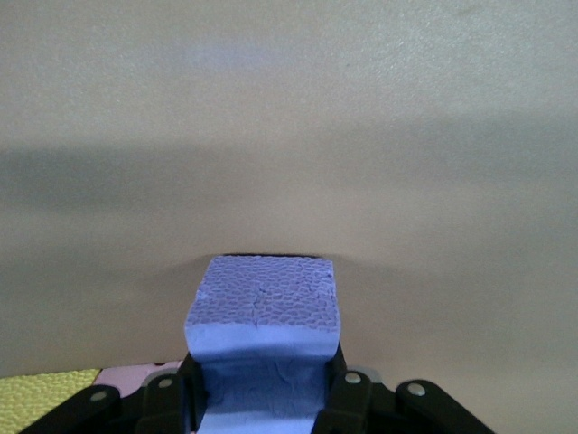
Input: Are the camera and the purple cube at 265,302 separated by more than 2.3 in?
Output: Yes.
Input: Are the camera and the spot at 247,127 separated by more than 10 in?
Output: No.
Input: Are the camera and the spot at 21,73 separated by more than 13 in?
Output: No.
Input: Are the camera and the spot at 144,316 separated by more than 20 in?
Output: No.
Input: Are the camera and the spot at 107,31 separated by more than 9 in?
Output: No.
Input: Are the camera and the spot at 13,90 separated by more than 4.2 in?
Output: Yes.
